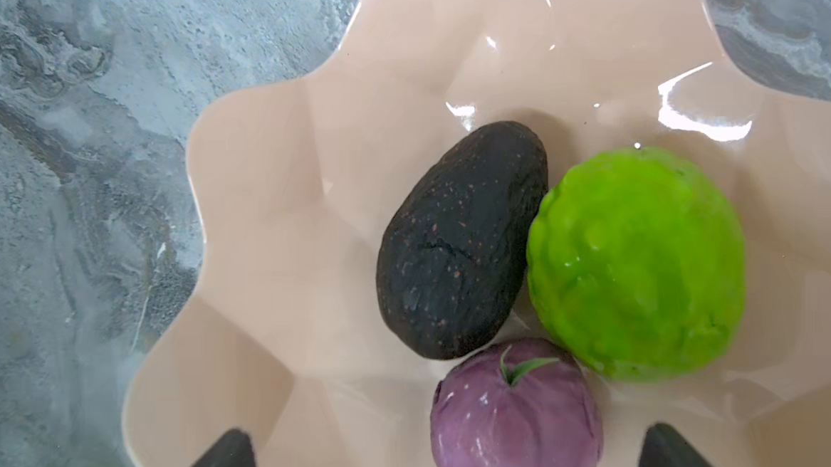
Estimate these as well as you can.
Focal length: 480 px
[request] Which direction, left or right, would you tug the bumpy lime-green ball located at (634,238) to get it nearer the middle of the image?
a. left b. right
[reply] a. left
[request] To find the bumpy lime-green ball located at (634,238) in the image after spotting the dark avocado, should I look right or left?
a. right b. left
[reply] a. right
